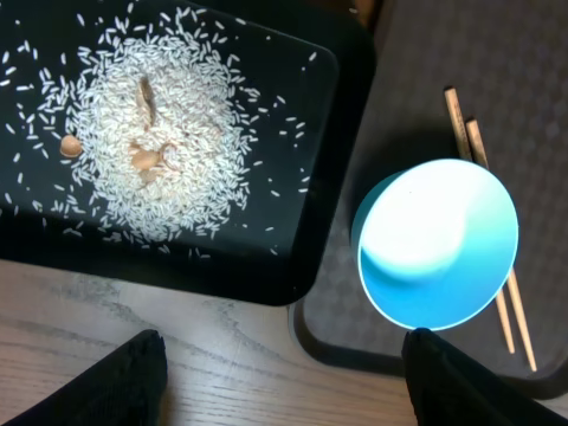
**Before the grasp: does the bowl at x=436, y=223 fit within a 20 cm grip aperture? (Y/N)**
Y

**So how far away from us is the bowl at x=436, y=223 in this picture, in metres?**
0.302 m

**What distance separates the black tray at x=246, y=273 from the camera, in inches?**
11.2 in

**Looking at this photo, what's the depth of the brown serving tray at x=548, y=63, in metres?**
0.302 m

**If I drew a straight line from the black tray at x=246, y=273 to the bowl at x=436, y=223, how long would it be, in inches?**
6.0 in

